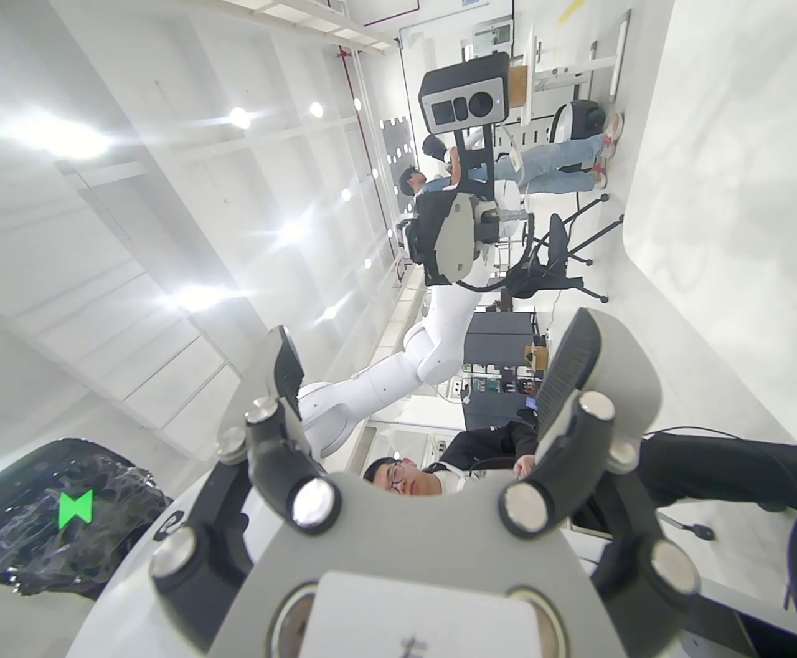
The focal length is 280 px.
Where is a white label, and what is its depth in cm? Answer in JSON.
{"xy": [361, 615], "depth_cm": 4.4}
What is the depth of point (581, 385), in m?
0.079
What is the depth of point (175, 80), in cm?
294.1
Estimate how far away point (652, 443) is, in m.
0.692
